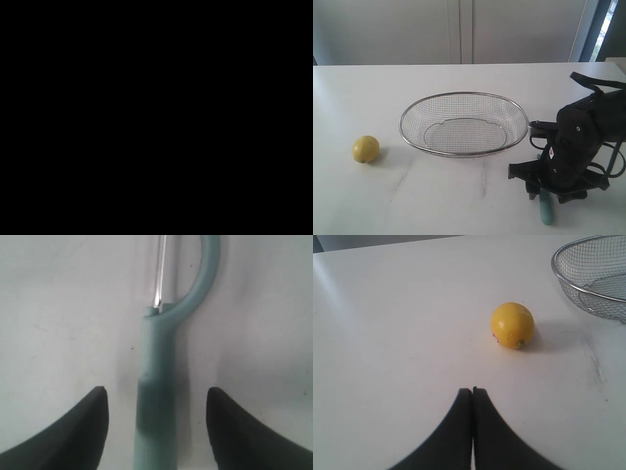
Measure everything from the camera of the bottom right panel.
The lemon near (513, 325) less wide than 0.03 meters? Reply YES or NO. NO
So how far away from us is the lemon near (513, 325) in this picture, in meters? 0.287 meters
